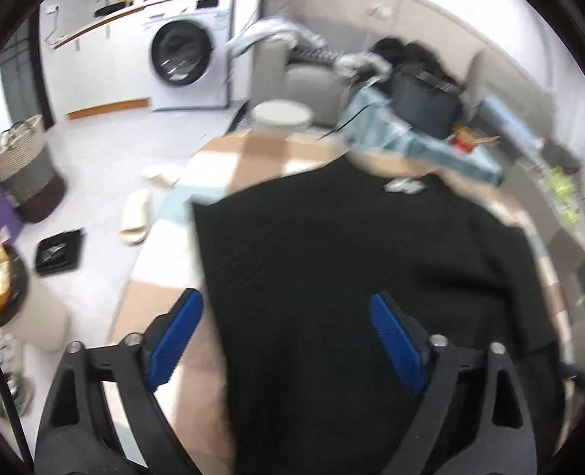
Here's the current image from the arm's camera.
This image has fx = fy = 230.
<question>How far from the spot at column 153, row 52 is the black garment @ column 349, row 277 in inches?</question>
<answer>64.1 inches</answer>
<question>how much farther is the small pale label @ column 402, row 186 compared to the tablecloth @ column 156, row 304
Answer in inches.</question>
<answer>4.9 inches</answer>
<question>Now find how far the tablecloth @ column 156, row 304 is from the spot at column 86, row 182. Answer in inches.</question>
<answer>46.3 inches</answer>
<question>If I'm looking through this camera, how far away is the black garment @ column 349, row 277 in inches?</question>
<answer>6.6 inches</answer>
